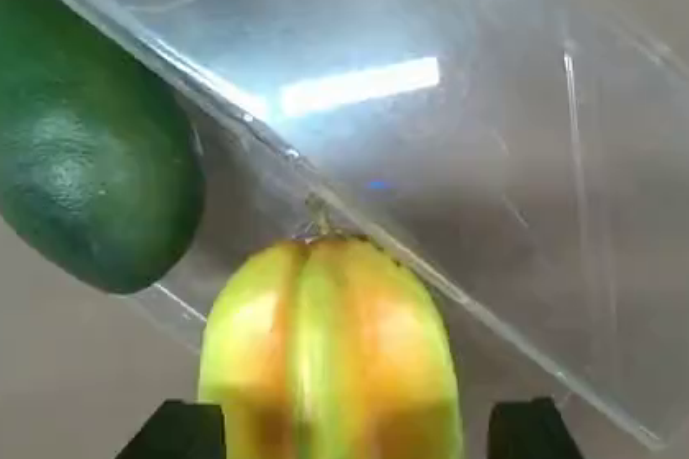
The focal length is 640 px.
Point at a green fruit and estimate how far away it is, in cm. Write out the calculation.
Position in the image: (81, 135)
Edge pixels: (4, 216), (130, 55)
Size in pixels = sqrt((130 - 4)**2 + (216 - 55)**2) = 204 px
True size ~ 5.5 cm
Distance from the camera = focal length * true size / size in pixels = 640 * 5.5 / 204 = 17.3 cm
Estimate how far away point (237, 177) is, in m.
0.25
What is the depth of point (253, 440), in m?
0.17
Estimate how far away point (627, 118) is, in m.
0.24
